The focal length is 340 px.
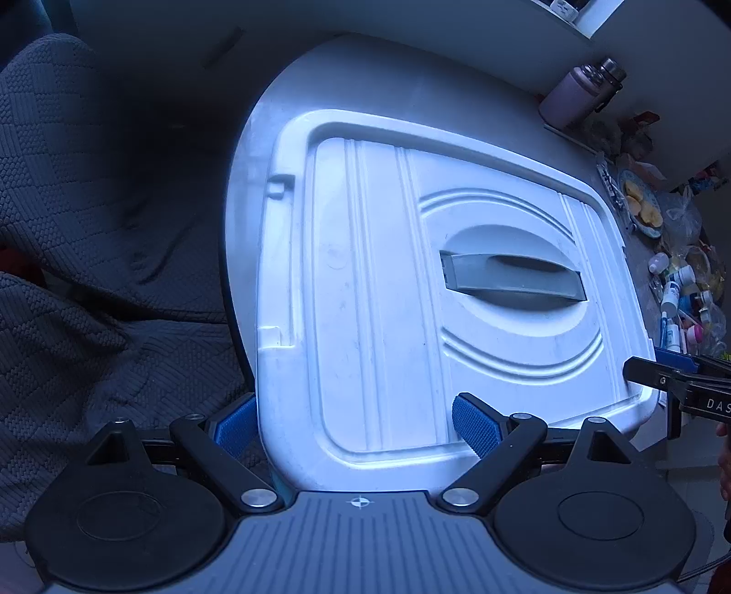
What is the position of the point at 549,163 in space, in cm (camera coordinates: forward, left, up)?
(57.5, -38.6, 31.3)

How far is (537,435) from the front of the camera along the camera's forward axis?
0.08m

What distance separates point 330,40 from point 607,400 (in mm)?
717

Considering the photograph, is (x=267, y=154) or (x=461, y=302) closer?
(x=461, y=302)

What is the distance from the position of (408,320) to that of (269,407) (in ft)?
0.26

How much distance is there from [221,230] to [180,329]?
0.32 m

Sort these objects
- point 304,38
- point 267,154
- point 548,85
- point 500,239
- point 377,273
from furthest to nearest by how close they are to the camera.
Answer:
point 548,85 > point 304,38 > point 267,154 > point 500,239 > point 377,273

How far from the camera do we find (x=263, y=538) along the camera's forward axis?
0.05 m

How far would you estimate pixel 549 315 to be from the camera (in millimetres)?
197

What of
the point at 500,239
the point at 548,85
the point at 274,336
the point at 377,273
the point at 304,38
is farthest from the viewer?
the point at 548,85

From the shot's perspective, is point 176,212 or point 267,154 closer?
point 267,154

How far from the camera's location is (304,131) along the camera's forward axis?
0.18 metres

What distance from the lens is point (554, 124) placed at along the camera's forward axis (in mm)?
629

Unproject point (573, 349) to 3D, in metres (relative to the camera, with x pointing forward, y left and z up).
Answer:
(0.196, -0.141, -0.022)

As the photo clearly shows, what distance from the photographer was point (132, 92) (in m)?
0.51

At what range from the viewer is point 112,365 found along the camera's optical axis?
519mm

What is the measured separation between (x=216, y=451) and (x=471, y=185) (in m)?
0.21

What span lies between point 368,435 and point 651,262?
2.739 ft

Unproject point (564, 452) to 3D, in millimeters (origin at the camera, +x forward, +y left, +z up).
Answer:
(81, -59, -40)

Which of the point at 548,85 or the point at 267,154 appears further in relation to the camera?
the point at 548,85

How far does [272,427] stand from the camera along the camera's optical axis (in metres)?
0.12

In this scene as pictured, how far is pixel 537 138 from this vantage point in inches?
23.27
